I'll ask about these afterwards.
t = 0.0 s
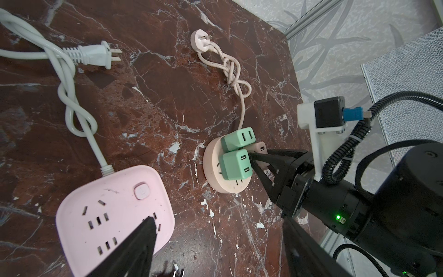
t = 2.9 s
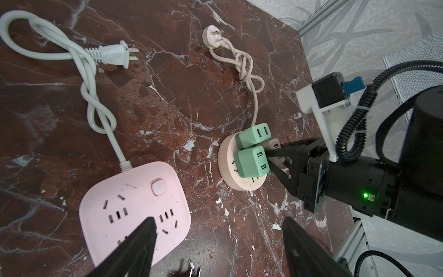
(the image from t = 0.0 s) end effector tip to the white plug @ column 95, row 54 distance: 226 millimeters.
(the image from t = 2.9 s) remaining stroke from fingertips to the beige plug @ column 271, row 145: 162 millimeters.
